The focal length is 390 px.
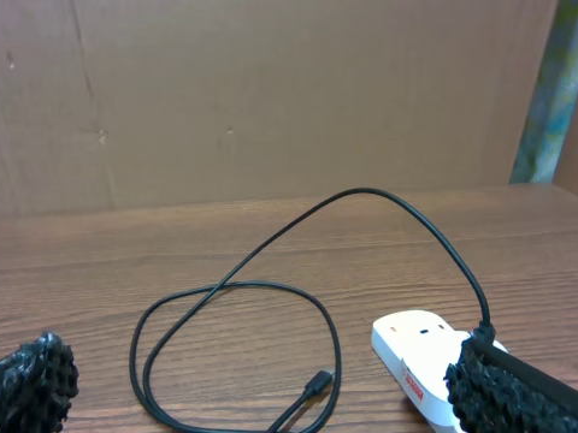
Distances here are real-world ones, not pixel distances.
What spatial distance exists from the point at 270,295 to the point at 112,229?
27.9 centimetres

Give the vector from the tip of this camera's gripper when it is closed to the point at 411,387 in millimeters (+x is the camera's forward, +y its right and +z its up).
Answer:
(190, 93, -89)

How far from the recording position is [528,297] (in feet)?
1.363

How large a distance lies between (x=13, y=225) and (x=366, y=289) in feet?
1.723

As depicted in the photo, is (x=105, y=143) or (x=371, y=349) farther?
(x=105, y=143)

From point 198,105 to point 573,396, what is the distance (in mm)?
566

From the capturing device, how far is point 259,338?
0.361m

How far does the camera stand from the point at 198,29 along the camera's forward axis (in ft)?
1.727

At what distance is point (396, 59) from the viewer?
57.7 cm

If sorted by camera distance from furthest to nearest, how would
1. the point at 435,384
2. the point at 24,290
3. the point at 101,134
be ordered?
the point at 101,134 > the point at 24,290 > the point at 435,384

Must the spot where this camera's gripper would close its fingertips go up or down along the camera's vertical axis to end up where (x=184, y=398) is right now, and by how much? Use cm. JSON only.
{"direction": "down", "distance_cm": 10.9}

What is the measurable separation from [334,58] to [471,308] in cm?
38.0

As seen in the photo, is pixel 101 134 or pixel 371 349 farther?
pixel 101 134

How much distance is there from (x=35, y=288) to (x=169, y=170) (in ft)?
0.832

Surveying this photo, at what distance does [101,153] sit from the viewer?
0.577 metres

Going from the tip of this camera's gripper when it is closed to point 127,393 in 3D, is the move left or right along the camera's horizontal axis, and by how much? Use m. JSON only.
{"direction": "left", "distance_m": 0.124}

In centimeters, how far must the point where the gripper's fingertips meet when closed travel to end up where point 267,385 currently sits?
24.2

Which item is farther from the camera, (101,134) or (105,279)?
(101,134)

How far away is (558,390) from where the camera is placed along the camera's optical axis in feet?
0.229

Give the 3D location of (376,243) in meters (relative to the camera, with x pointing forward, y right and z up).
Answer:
(0.514, 0.113, -0.035)

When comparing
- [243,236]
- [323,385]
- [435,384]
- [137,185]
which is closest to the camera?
[435,384]

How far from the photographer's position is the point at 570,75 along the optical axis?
2.037 ft

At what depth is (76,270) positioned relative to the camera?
0.459 m

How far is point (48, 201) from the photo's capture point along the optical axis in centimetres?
59.7

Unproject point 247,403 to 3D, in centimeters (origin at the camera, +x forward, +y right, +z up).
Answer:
(29.9, -3.2, -14.4)

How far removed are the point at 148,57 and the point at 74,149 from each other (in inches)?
7.11

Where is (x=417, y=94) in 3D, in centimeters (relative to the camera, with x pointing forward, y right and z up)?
(60.3, 19.5, 18.6)
